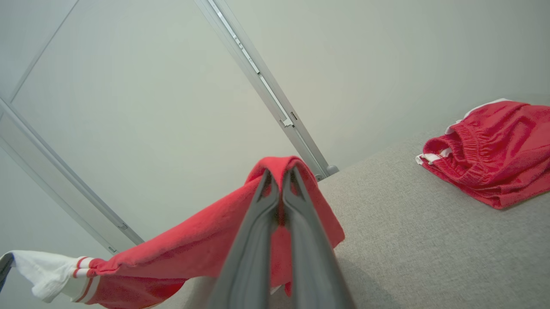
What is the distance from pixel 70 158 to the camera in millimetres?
914

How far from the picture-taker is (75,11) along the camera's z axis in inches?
26.53

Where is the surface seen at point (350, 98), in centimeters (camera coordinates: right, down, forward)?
(26.5, -18.8, 72.8)

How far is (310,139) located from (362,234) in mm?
535

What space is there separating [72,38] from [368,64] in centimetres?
102.4

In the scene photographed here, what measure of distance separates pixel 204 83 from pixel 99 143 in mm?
544

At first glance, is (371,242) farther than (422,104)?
No

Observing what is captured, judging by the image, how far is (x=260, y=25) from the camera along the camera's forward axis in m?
0.681

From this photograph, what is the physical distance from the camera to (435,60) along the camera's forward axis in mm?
646

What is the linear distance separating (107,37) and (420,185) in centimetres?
98.1

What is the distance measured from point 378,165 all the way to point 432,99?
461mm

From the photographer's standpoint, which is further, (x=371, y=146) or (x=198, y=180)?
(x=198, y=180)

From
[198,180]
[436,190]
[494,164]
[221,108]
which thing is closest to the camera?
[494,164]

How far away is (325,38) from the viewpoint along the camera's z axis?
0.672 metres

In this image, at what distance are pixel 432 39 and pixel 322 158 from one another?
1.680 feet

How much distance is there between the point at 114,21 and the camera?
67.6 centimetres

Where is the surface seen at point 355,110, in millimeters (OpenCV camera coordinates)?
(287, -149, 740)

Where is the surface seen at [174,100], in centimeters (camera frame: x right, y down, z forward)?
(-36.5, -19.2, 77.1)

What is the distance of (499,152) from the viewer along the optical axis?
0.245 meters

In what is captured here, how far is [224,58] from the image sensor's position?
0.698 meters

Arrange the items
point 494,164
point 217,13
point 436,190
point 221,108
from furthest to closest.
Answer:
point 221,108 → point 217,13 → point 436,190 → point 494,164

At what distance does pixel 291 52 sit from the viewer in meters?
0.702

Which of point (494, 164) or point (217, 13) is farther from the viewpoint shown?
point (217, 13)
